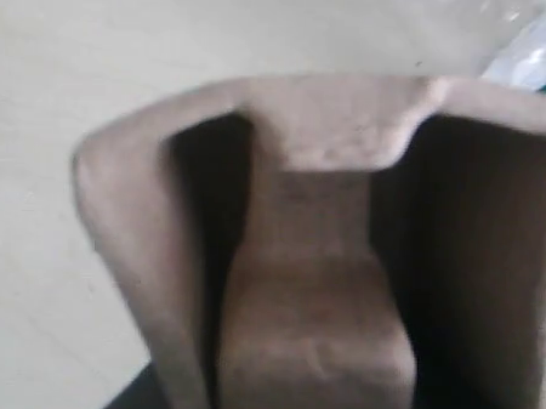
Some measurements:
What is the true 3D distance from pixel x=33, y=245 to pixel x=73, y=6?
(A) 0.02 m
(B) 0.04 m
(C) 0.14 m
(D) 0.07 m
=> (D) 0.07 m
Checking: how far is pixel x=141, y=361 from my camera right now?
(A) 0.41 m
(B) 0.10 m
(C) 0.20 m
(D) 0.05 m
=> (C) 0.20 m
distance camera pixel x=73, y=6
(A) 0.08 m
(B) 0.38 m
(C) 0.18 m
=> (C) 0.18 m
What is the distance between the camera and pixel x=96, y=397?
(A) 0.10 m
(B) 0.20 m
(C) 0.29 m
(D) 0.14 m
=> (B) 0.20 m
What's the depth of pixel x=47, y=240 in this frame?
(A) 0.38 m
(B) 1.54 m
(C) 0.19 m
(D) 0.77 m
=> (C) 0.19 m
How far is pixel x=231, y=60 to pixel x=11, y=24?
(A) 0.04 m
(B) 0.06 m
=> (B) 0.06 m
How much distance lies between pixel x=47, y=240 and pixel x=96, y=397, point to point?
(A) 0.09 m
(B) 0.03 m
(C) 0.05 m
=> (C) 0.05 m
